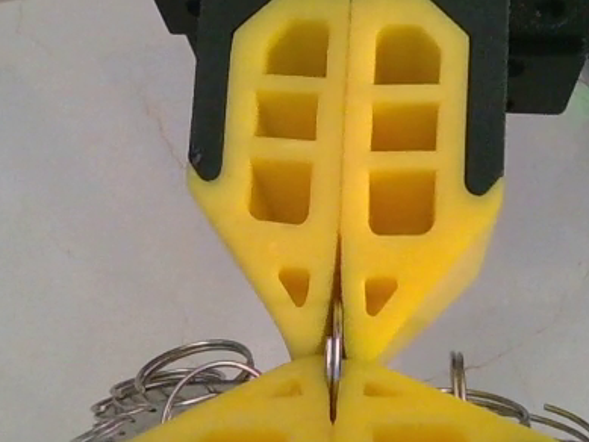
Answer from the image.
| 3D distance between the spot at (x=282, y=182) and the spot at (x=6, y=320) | 12.6 inches |
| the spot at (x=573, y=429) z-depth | 10.3 inches |
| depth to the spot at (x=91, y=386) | 13.0 inches |
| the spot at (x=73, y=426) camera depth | 12.5 inches |
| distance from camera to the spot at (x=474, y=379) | 11.5 inches |
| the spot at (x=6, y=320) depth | 14.4 inches |
